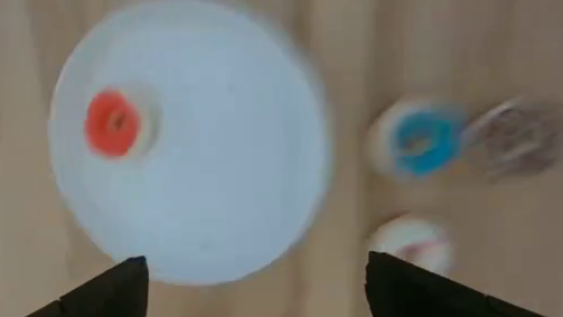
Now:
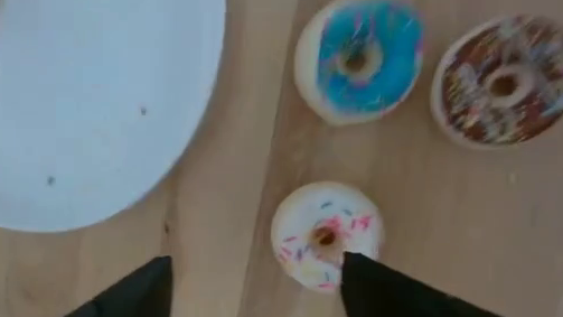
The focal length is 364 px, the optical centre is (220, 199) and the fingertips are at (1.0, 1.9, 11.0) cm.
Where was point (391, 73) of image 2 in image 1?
[443, 149]
